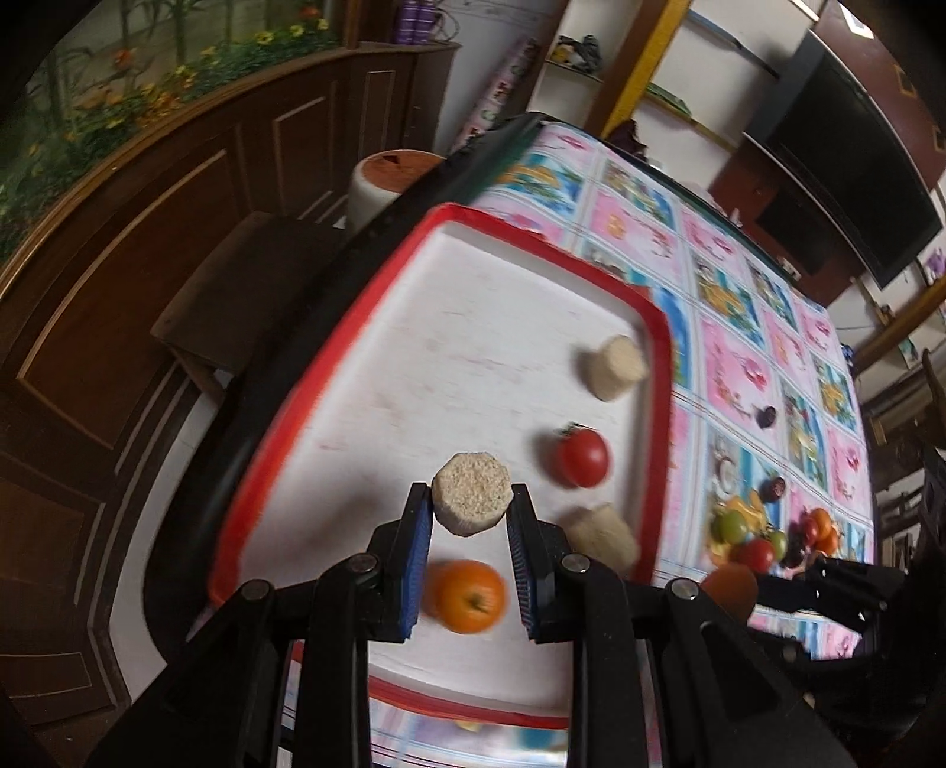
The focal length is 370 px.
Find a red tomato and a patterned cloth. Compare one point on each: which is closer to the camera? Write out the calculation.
Red tomato: pixel (581, 458), depth ≈ 18.3 cm
Patterned cloth: pixel (734, 378), depth ≈ 29.3 cm
Depths: 18.3 < 29.3
Closer: red tomato
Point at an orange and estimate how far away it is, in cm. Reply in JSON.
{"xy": [470, 597], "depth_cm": 13.4}
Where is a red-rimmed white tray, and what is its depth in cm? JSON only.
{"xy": [660, 331], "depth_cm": 25.9}
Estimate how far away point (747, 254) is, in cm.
47.9
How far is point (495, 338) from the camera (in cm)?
23.4
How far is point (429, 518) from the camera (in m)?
0.115
